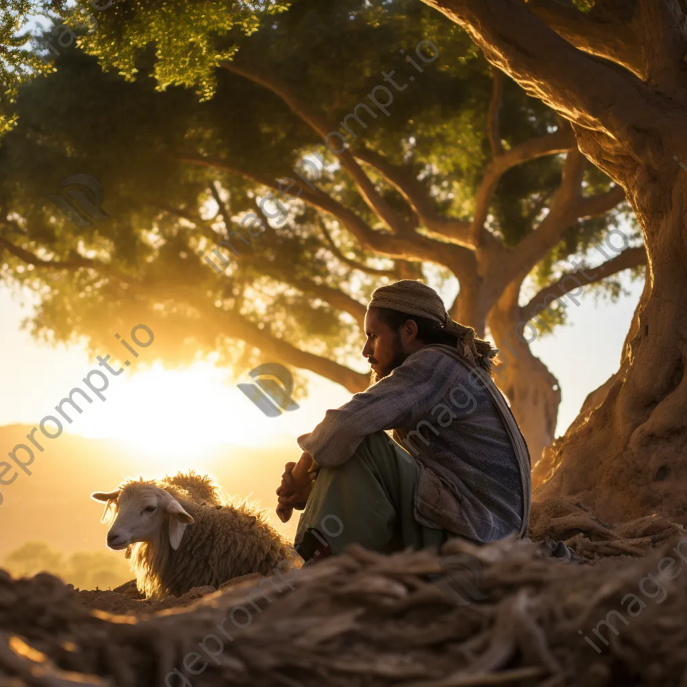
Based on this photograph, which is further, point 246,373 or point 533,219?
point 246,373

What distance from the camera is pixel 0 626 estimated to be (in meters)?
1.64

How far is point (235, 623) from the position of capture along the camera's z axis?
5.44ft

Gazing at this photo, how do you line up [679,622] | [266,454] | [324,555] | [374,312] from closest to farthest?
[679,622]
[324,555]
[374,312]
[266,454]

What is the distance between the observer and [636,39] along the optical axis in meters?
6.43

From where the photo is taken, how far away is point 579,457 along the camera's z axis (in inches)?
241

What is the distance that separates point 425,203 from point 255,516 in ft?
26.5

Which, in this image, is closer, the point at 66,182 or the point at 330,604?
the point at 330,604

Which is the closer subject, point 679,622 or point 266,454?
point 679,622

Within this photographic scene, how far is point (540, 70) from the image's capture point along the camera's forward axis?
584cm

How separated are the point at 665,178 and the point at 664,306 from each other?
937 mm

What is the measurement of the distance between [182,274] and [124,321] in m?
1.50

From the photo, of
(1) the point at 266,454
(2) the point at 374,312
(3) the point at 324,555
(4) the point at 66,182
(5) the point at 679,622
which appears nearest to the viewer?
(5) the point at 679,622

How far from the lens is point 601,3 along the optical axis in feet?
21.7

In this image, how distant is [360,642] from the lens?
5.38 feet

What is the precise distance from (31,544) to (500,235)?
34.7 m

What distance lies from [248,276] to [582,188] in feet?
21.2

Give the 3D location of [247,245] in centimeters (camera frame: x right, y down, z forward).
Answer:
(-179, -182, 1415)

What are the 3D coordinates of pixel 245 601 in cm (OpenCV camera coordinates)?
(-22, 59, 173)

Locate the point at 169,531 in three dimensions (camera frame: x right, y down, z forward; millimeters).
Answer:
(-1091, 1179, 4766)

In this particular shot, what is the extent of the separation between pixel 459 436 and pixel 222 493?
284cm

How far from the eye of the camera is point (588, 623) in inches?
67.2

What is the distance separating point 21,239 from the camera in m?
14.0
